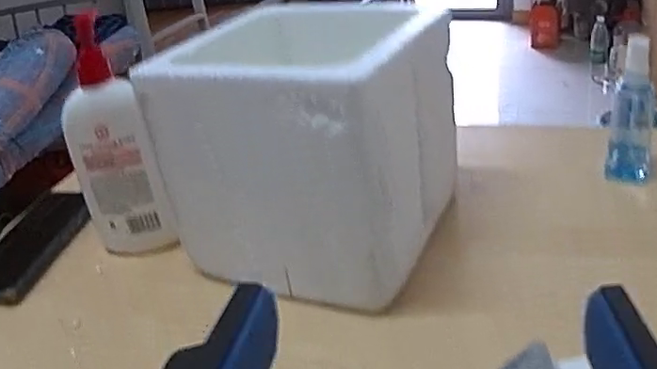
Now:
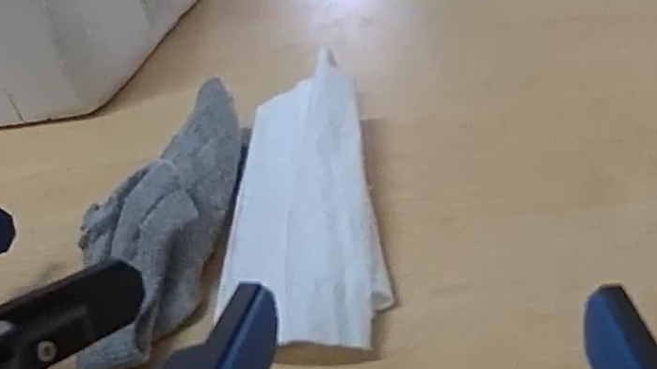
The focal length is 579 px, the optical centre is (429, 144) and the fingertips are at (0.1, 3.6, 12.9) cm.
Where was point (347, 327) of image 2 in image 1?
out of view
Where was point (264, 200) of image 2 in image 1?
out of view
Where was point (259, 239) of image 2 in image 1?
out of view
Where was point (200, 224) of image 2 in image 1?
out of view
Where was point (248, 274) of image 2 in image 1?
out of view
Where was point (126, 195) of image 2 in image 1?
out of view
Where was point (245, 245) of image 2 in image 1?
out of view
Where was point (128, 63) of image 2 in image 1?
[406, 273]
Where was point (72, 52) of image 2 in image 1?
[378, 266]
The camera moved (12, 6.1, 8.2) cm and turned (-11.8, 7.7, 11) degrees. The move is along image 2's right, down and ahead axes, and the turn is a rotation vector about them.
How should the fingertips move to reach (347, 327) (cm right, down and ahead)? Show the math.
Match in image 1: out of view, so can't triangulate
Depth by eye: about 15.3 cm
Right of the camera: about -2.2 cm
Down from the camera: about 5.0 cm
From the fingertips = (right, down, depth) - fingertips = (-2.2, 5.0, 15.3) - (0.1, 3.6, 12.9) = (-2.3, 1.4, 2.4) cm
Would the fingertips close on that exact spot? no
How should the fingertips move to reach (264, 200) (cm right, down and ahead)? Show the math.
Match in image 1: out of view, so can't triangulate
Depth by eye: about 19.0 cm
Right of the camera: about -5.6 cm
Down from the camera: about 1.9 cm
From the fingertips = (right, down, depth) - fingertips = (-5.6, 1.9, 19.0) - (0.1, 3.6, 12.9) = (-5.7, -1.7, 6.1) cm
Would the fingertips close on that exact spot? no
